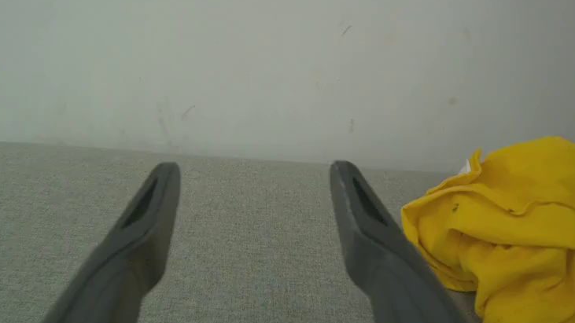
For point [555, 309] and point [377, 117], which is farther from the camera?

Point [377, 117].

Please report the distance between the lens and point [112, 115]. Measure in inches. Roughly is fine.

20 inches.

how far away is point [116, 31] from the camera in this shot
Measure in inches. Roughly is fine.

18 inches.

